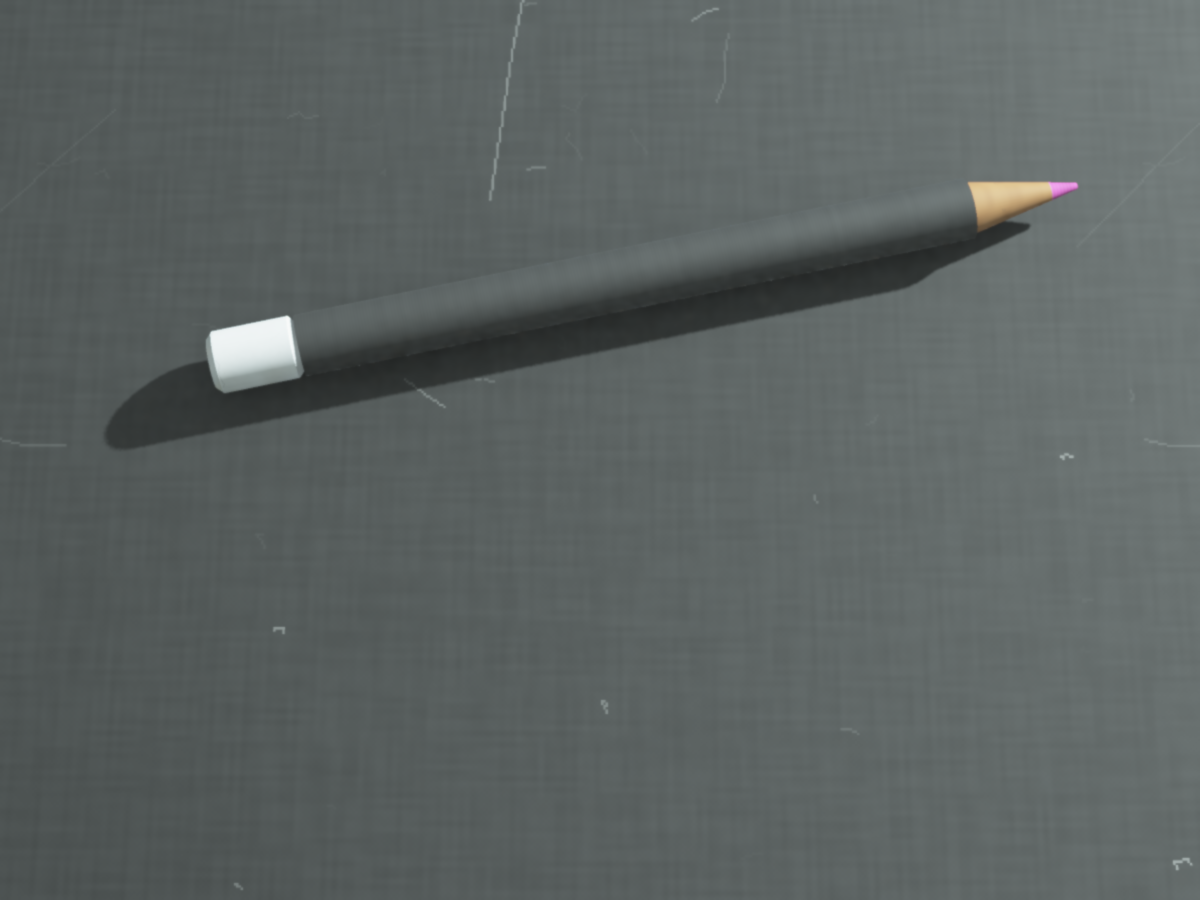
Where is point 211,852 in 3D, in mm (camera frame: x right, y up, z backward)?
(-57, -59, -325)

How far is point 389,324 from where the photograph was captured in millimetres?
337

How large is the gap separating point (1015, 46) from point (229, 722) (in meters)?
0.164

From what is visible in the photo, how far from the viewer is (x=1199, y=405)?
0.343 metres

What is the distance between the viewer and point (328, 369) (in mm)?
340

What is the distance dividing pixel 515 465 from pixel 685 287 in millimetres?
38

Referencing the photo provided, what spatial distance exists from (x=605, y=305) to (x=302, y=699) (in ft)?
0.246

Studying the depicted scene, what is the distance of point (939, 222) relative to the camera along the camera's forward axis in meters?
0.342

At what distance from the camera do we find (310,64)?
35.9 cm

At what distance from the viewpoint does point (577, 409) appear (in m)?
0.343

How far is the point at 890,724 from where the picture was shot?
0.329 metres

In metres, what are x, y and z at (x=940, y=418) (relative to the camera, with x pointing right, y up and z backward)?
(0.052, 0.005, -0.342)

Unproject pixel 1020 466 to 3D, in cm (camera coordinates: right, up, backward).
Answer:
(6.4, -0.3, -34.0)

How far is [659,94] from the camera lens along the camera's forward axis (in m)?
0.358

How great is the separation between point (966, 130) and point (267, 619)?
134 millimetres

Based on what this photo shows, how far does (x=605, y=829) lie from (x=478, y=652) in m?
0.032

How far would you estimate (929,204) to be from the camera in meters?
0.342

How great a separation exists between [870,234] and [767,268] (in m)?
0.017
